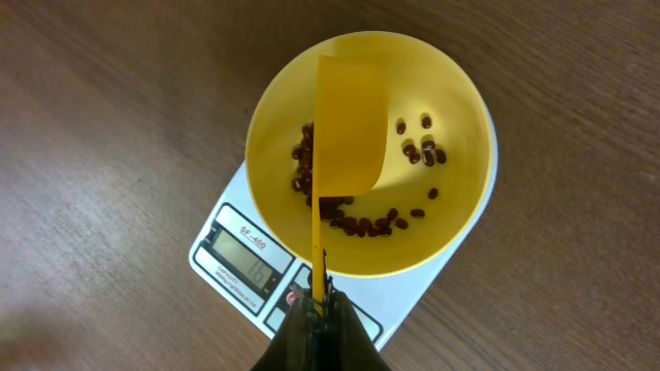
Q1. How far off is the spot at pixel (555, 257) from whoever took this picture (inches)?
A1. 8.4 in.

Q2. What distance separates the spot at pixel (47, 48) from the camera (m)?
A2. 0.329 m.

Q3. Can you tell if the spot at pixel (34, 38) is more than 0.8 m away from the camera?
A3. No.

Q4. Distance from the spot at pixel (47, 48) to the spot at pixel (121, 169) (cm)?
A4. 15.6 cm.

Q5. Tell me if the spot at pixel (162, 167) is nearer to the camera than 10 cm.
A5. No.

